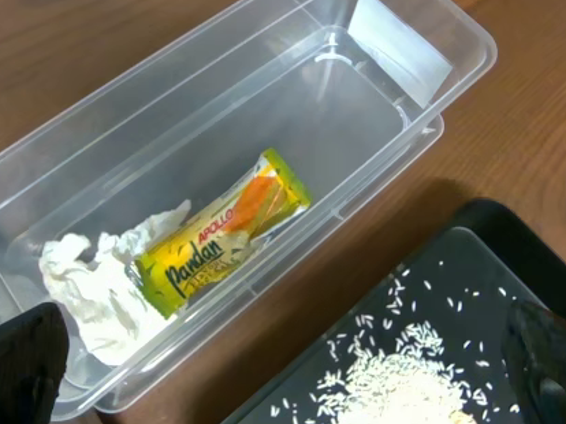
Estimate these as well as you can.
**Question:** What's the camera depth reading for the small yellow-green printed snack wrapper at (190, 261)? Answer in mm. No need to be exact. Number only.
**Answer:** 294

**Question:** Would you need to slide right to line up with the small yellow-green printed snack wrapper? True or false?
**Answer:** false

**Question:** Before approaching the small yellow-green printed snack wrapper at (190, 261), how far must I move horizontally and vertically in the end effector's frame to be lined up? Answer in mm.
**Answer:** left 58, down 100

